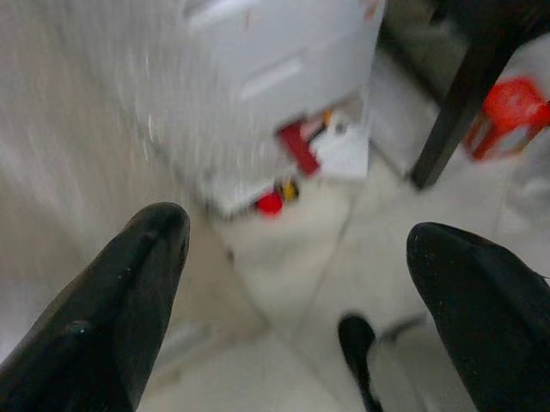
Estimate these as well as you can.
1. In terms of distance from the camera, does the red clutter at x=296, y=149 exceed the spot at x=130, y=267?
yes
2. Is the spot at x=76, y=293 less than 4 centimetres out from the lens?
no
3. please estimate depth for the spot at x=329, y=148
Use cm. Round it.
80
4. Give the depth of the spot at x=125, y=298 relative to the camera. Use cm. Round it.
6
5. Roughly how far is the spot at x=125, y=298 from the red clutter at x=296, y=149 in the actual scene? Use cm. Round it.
71
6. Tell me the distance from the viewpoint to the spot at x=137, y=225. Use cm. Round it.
8
